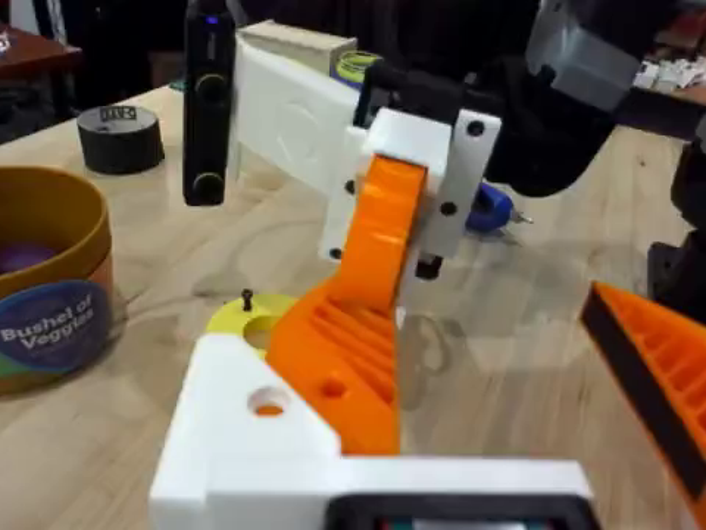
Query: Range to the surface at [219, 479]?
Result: 0.103 m
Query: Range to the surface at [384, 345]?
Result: 0.171 m
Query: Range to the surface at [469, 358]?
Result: 0.411 m
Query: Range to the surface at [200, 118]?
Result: 0.330 m
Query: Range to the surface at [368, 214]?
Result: 0.183 m
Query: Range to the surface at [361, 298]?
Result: 0.179 m
